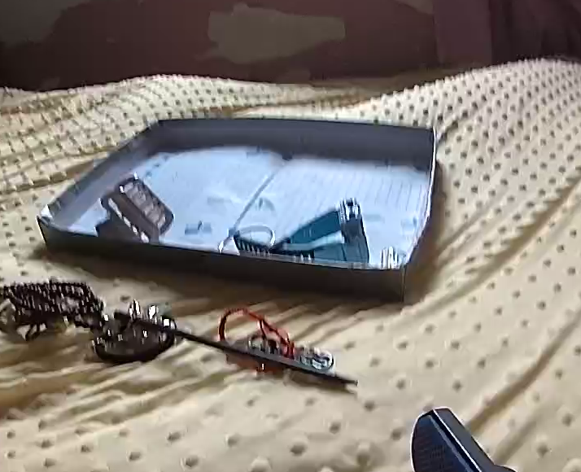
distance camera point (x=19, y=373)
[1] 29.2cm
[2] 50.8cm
1

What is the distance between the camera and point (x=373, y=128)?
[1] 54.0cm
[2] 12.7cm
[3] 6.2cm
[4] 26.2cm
1

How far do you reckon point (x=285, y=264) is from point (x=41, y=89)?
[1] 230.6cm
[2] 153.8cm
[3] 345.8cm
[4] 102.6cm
2

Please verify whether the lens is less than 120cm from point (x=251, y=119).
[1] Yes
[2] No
1

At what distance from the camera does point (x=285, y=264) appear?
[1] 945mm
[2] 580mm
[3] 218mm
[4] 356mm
4

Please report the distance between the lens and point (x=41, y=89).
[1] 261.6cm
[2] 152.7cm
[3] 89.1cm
2

